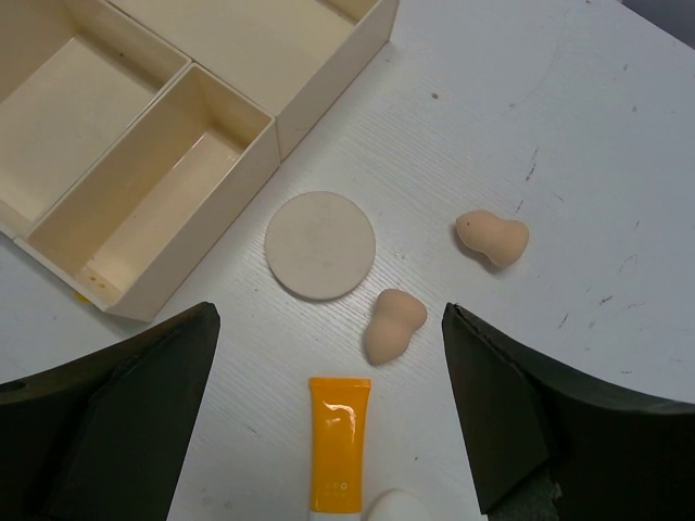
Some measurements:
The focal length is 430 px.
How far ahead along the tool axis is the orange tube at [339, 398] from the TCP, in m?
Estimated 0.041m.
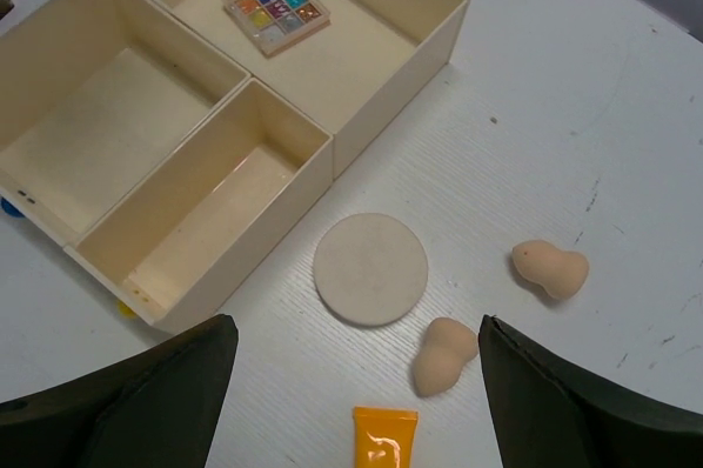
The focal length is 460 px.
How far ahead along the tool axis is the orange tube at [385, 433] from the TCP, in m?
Estimated 0.037m.
